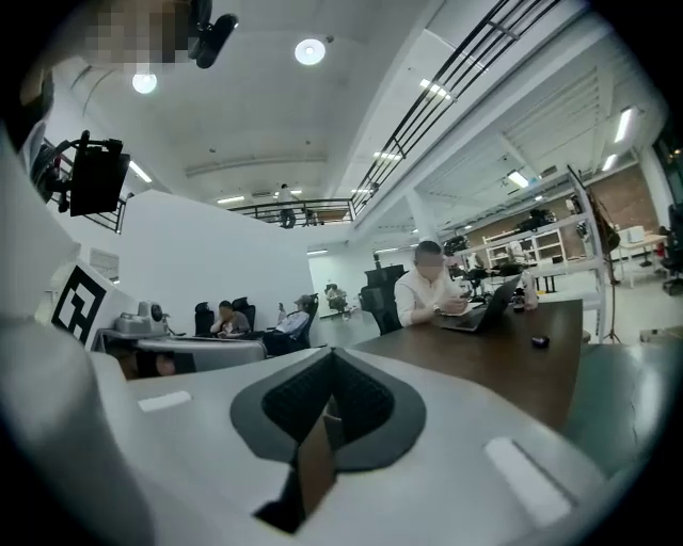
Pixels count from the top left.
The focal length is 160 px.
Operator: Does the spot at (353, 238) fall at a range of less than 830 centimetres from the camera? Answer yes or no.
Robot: yes
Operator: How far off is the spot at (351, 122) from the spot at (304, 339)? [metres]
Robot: 5.140 metres
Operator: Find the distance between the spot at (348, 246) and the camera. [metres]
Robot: 5.513 metres
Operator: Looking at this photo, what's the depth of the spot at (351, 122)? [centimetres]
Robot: 341.5 centimetres
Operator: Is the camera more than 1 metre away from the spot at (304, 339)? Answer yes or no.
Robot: yes
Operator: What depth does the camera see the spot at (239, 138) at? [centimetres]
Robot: 347.2 centimetres
